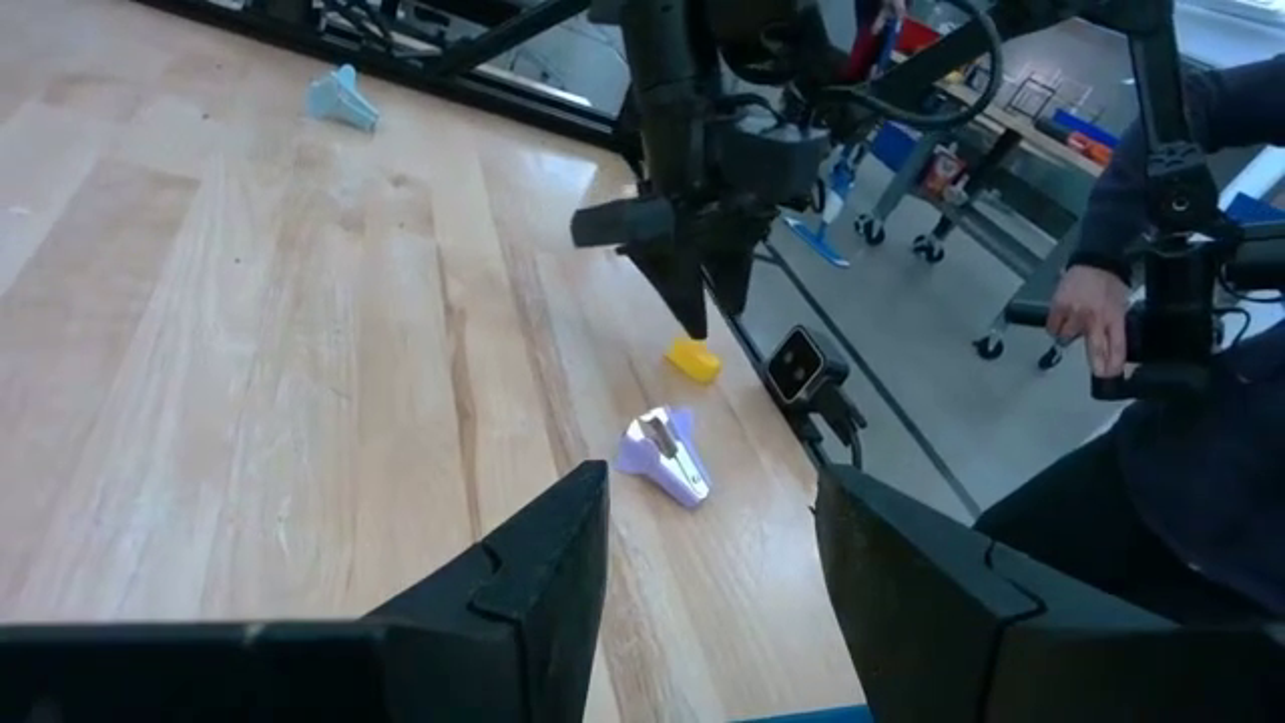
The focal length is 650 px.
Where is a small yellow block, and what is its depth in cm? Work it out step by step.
Pixel: (697, 362)
Edge pixels: (675, 343), (715, 376)
Size in pixels = √((715 - 675)² + (376 - 343)²) = 52 px
Physical size ≈ 3.6 cm
Depth = focal length · physical size / size in pixels = 650 · 3.6 / 52 = 45.0 cm
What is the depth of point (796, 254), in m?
3.410
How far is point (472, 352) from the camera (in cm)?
37.6
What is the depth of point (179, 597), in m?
0.210
